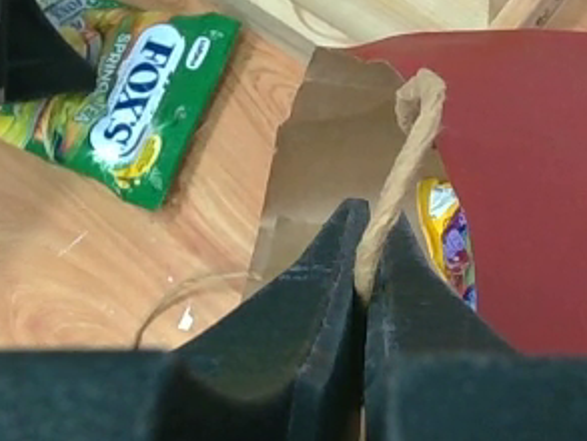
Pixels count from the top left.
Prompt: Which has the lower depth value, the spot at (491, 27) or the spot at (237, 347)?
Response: the spot at (237, 347)

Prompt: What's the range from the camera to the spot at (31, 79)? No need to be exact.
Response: 49 cm

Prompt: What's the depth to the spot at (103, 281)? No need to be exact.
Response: 52 cm

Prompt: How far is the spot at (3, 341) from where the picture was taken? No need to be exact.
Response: 52 cm

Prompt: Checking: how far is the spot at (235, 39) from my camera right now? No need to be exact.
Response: 53 cm

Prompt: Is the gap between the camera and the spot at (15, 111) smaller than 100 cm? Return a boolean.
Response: true

